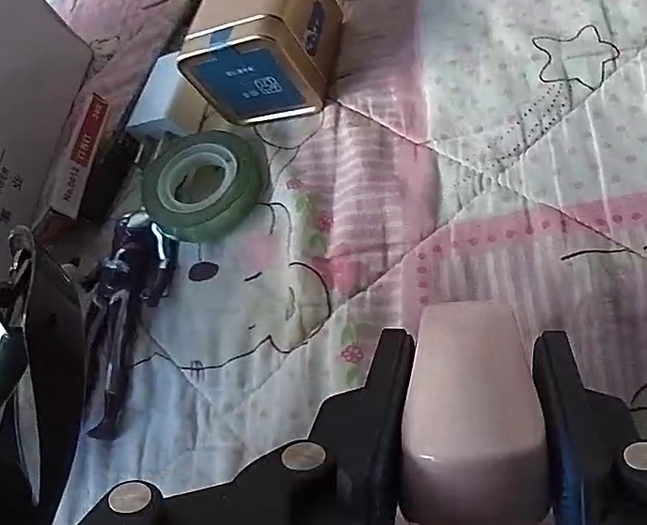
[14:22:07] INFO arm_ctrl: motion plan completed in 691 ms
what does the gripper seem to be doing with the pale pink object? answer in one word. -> grasping
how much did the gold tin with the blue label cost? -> can't tell from the photo
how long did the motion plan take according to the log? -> 691 ms
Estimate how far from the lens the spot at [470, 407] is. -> approx. 91 mm
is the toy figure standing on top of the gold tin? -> no, the figure is lying on the quilt.
